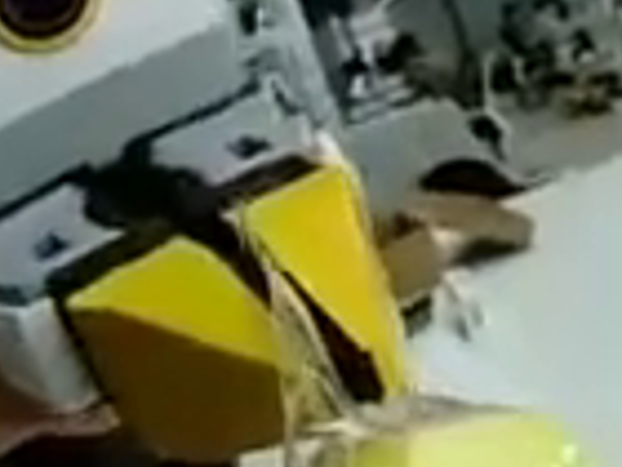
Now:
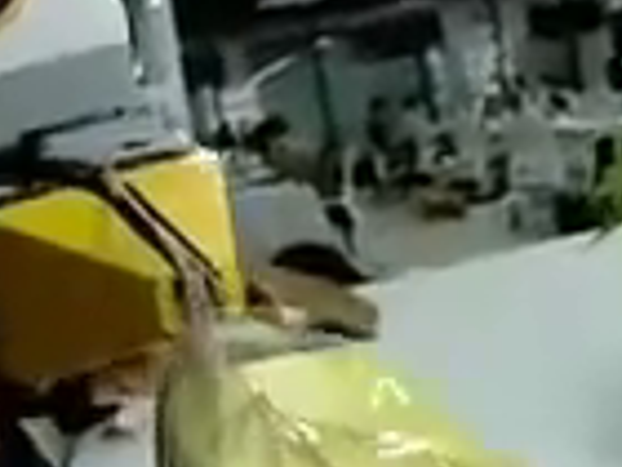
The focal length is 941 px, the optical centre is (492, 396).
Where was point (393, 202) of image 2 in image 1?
[537, 105]
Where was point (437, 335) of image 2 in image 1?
[596, 242]
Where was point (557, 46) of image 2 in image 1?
out of view
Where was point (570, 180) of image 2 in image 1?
out of view
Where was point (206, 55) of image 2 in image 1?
out of view
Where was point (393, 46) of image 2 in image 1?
out of view
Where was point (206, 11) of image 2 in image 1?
out of view
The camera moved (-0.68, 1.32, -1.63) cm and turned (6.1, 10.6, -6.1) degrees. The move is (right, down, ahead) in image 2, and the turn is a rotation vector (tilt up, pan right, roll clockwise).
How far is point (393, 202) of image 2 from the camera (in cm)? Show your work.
In image 1: (537, 105)
Lens distortion: too large to triangulate
Depth by eye: about 568.0 cm
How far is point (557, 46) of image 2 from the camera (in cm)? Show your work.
In image 1: out of view, so can't triangulate
Depth by eye: about 582.2 cm
